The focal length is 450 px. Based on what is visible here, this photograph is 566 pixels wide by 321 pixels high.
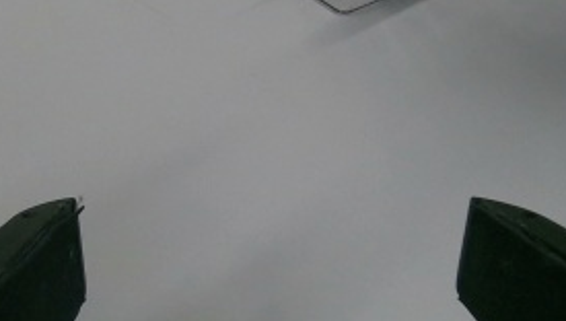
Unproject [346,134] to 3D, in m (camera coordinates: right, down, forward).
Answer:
(0.033, -0.013, 0.245)

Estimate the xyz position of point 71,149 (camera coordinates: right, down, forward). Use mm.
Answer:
(-107, -6, 215)

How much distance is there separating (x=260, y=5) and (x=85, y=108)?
14.8cm

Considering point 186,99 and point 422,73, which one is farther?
point 422,73

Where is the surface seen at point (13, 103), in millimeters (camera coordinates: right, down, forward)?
(-148, -32, 230)

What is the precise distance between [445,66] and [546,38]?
0.087 meters

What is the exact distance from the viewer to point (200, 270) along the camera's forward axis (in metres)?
0.180

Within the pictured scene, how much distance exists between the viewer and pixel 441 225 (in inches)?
8.38

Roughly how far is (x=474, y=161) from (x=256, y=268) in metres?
0.131

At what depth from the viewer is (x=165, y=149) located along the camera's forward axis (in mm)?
223

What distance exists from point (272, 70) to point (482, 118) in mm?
121

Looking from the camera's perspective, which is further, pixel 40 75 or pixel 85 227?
pixel 40 75

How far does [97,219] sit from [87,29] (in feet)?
0.492

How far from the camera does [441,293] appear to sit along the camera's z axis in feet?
0.622

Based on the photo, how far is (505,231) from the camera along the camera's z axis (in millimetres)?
86

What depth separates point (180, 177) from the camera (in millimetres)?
211

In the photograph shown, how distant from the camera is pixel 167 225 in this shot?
193mm

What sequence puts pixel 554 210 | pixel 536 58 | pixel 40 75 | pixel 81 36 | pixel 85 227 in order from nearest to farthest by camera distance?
pixel 85 227
pixel 554 210
pixel 40 75
pixel 81 36
pixel 536 58

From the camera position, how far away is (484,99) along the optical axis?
279 mm

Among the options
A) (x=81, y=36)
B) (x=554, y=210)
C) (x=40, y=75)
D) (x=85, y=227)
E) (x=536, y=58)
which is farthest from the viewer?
(x=536, y=58)

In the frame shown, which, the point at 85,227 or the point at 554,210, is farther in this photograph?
the point at 554,210

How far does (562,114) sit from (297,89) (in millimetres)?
151

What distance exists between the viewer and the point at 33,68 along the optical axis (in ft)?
0.822
